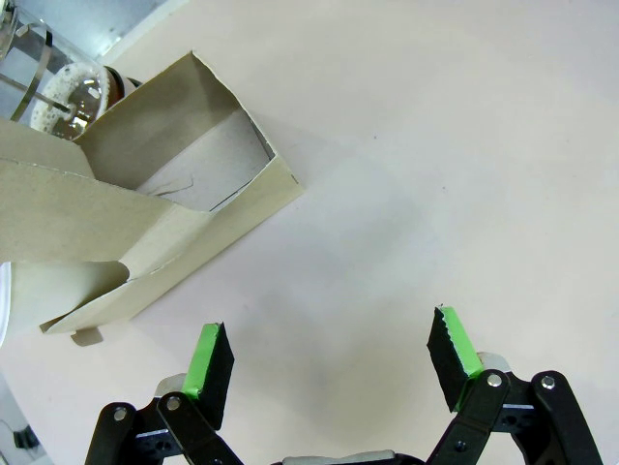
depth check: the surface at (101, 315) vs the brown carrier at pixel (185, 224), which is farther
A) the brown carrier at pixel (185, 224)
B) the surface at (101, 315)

B) the surface at (101, 315)

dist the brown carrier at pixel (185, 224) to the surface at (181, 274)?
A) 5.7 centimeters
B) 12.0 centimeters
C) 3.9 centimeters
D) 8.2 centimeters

D) 8.2 centimeters

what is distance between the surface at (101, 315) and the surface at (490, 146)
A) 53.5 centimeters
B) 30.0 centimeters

B) 30.0 centimeters

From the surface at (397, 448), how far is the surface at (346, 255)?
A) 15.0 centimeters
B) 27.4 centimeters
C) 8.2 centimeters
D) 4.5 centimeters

A) 15.0 centimeters

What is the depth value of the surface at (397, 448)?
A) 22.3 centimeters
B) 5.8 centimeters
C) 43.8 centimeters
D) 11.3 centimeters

A) 22.3 centimeters

